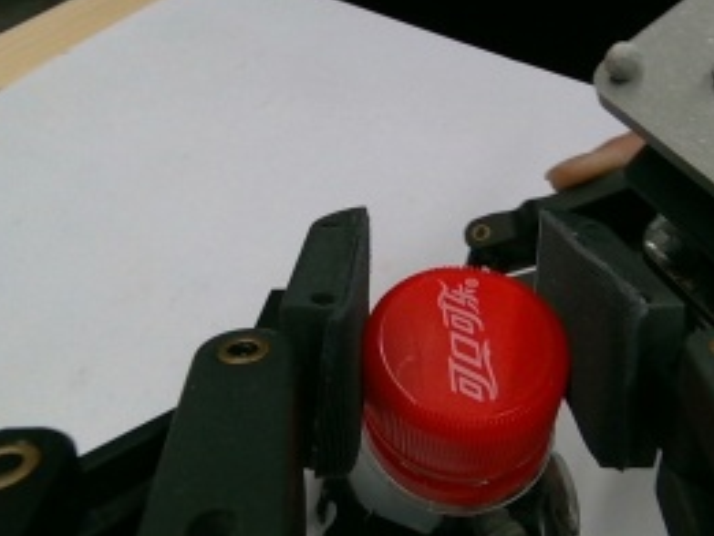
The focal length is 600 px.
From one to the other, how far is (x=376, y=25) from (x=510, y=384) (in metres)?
0.47

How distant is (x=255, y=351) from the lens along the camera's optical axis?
7.7cm

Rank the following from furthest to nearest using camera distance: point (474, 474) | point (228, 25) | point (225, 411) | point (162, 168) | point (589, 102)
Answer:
point (228, 25), point (589, 102), point (162, 168), point (474, 474), point (225, 411)

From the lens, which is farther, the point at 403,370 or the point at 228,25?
the point at 228,25

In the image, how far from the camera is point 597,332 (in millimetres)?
87

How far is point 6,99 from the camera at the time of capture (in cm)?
42.8

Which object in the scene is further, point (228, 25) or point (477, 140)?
point (228, 25)

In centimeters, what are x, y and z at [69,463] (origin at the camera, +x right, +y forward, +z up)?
(-3.0, 6.6, -2.1)

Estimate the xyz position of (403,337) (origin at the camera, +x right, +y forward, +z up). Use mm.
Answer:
(7, 93, -11)

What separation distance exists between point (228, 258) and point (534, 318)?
273 mm

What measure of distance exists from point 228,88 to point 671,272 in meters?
0.37

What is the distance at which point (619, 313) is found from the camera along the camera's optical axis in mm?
79

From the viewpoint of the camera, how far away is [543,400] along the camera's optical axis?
8.6 cm

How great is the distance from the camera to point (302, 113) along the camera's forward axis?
42.8cm

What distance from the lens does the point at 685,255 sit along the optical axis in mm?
135

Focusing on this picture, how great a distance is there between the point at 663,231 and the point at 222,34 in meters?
0.43

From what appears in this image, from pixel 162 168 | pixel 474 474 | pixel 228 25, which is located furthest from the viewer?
pixel 228 25

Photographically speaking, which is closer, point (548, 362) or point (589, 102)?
point (548, 362)

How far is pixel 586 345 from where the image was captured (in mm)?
90

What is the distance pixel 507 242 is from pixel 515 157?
25.9 centimetres

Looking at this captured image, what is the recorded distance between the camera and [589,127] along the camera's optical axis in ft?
1.41

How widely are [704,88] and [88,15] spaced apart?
1.815ft

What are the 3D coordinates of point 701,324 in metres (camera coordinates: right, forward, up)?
(0.079, 0.130, -0.013)
